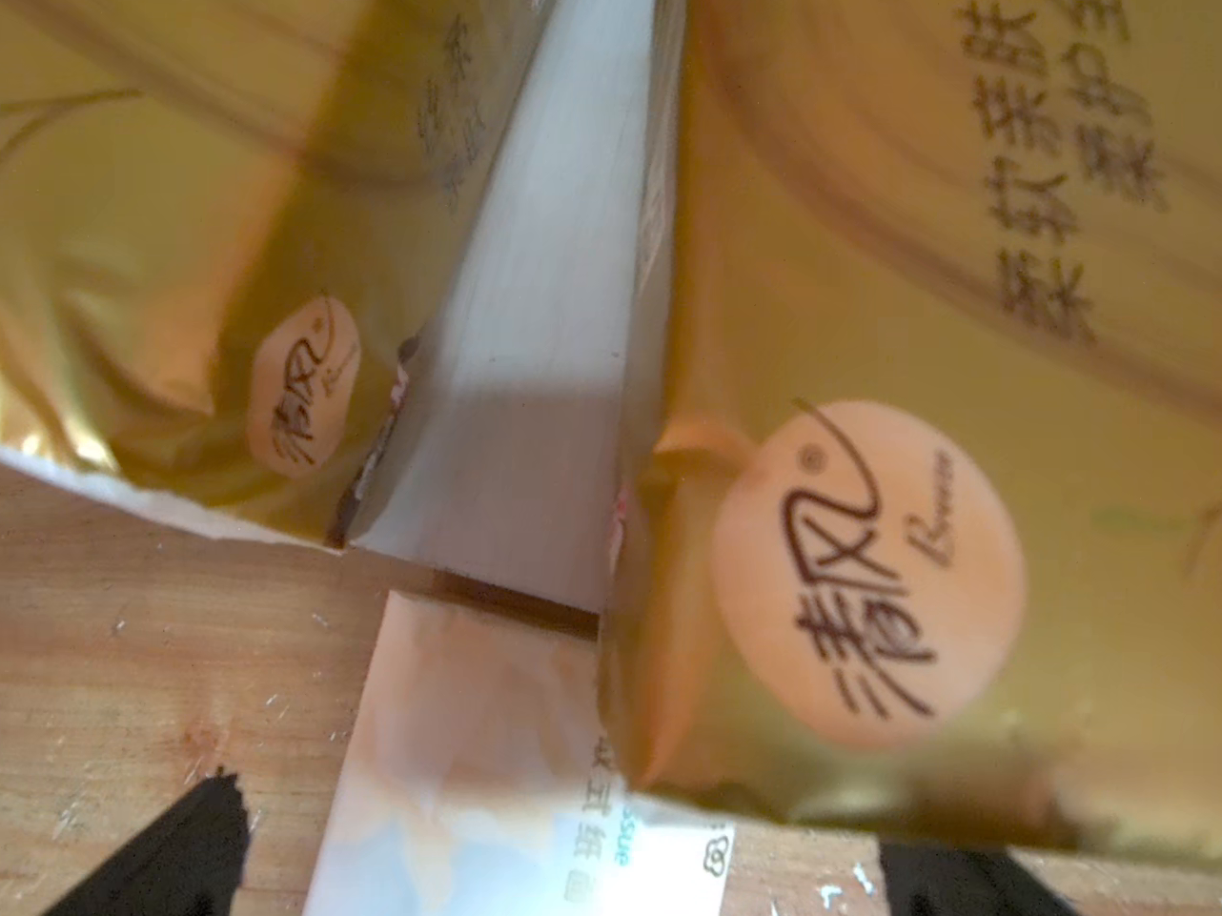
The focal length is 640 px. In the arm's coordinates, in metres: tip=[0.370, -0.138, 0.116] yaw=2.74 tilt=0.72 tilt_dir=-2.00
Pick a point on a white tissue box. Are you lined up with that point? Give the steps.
White tissue box: pixel (498, 880)
Where the gripper would land, going straight down: (548, 746)
Offset right in the picture: about -0.010 m
Offset up in the picture: about -0.024 m
Picture right, in the arm's axes = (cos(yaw), sin(yaw)) = (cos(2.74), sin(2.74)) = (-0.920, 0.391)
Picture up, in the arm's axes = (-sin(yaw), cos(yaw)) = (-0.391, -0.920)
Move = offset right * picture right + offset up * picture up = -0.010 * (-0.920, 0.391) + (-0.024) * (-0.391, -0.920) = (0.019, 0.018) m
New position = tip + move = (0.370, -0.138) + (0.019, 0.018) = (0.389, -0.120) m
Distance to move = sqrt(0.019^2 + 0.018^2) = 0.026 m
Lined up (within 0.02 m)? 0.026 >= 0.02, so no
